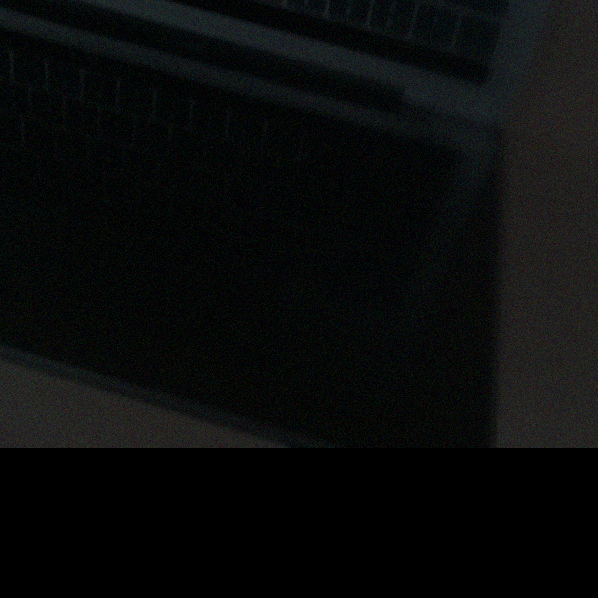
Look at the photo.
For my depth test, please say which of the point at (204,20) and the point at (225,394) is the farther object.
The point at (204,20)
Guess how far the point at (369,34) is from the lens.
30cm
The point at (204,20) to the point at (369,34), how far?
8cm
